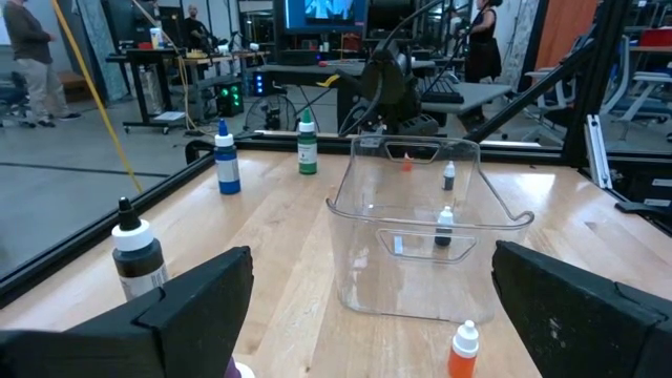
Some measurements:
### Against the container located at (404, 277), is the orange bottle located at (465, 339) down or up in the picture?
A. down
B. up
A

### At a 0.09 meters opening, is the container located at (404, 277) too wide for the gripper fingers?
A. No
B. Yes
B

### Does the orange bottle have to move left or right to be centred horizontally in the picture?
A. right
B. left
B

